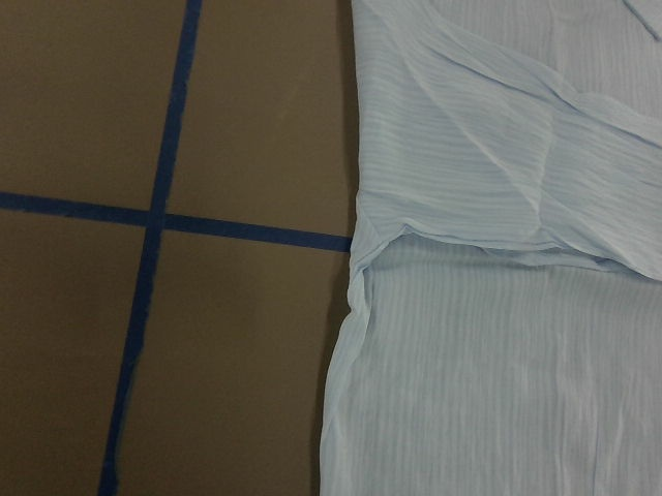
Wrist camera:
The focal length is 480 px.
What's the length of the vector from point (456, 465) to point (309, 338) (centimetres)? It comes to 11.2 cm.
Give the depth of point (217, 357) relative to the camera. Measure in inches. About 10.6 in.
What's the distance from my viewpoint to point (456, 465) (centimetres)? Roughly 27.9 cm from the viewpoint.
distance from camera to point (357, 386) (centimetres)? It's roughly 27.8 cm from the lens.
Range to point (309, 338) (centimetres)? I'd say 28.1 cm.
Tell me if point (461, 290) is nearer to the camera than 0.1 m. No.
